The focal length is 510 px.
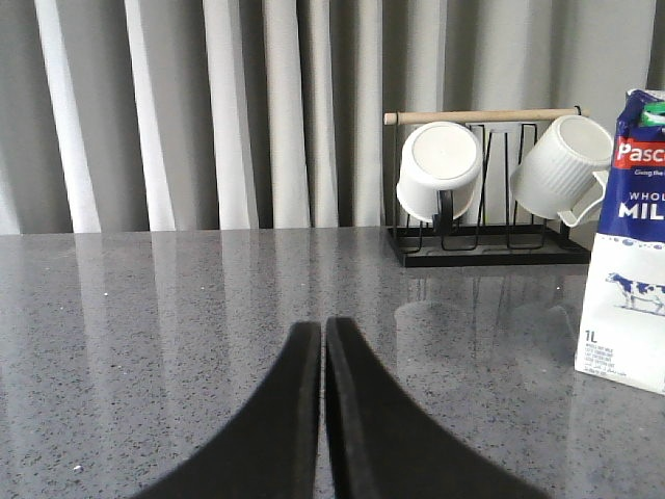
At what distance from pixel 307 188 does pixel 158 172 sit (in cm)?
22.3

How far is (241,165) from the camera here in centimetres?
77.0

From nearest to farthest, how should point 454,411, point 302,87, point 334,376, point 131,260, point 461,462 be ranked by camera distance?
point 461,462 → point 334,376 → point 454,411 → point 131,260 → point 302,87

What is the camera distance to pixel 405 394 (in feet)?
0.266

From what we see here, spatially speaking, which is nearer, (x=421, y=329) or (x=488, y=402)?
(x=488, y=402)

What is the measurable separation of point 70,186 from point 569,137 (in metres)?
0.692

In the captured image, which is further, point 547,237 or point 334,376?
point 547,237

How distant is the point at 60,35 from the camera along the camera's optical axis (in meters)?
0.703

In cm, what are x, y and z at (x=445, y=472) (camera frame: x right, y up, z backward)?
(1.4, -3.0, -6.2)

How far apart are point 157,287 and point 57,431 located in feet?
0.798

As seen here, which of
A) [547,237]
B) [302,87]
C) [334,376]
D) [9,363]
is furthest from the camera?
[302,87]

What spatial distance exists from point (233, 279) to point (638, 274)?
1.315ft

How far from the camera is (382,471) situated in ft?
0.204

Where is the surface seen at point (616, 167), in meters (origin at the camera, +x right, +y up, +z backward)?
(0.187, 0.039, -0.339)

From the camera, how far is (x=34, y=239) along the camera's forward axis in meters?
0.747

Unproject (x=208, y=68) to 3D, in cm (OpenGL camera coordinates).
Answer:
(-18.8, 23.8, -77.0)

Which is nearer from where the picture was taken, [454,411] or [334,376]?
[334,376]

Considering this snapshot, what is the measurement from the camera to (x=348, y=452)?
0.069 m

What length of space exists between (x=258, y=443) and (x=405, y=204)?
56.5cm

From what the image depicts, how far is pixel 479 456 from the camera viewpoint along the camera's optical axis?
65mm

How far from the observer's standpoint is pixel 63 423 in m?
0.338

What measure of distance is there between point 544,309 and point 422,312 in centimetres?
11.9

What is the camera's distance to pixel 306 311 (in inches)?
19.65
